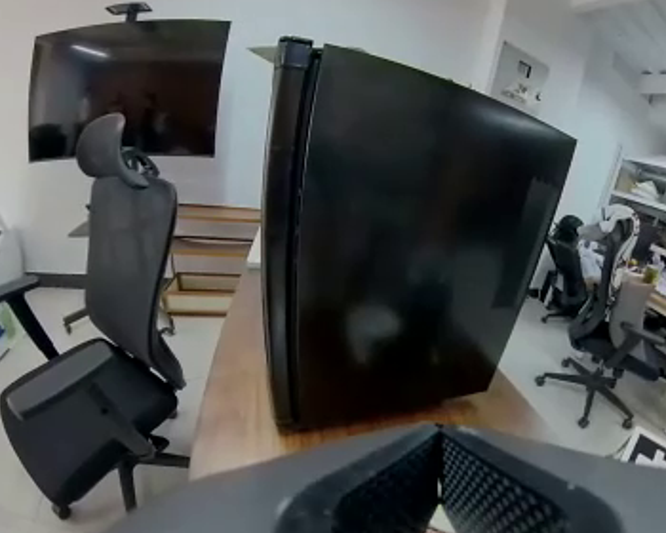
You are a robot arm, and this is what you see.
Prompt: Is it the case that point (x=446, y=250) is closer to the camera than point (x=240, y=257)? True or false?
Response: True

Prompt: Estimate how far from the lens point (x=600, y=256) is.
Response: Roughly 5.6 feet.

Prompt: Which is closer: point (x=512, y=415), point (x=181, y=309)?
Response: Going with point (x=512, y=415).

Prompt: Give me the range from the camera to point (x=174, y=265).
Response: 6.5 feet, roughly.

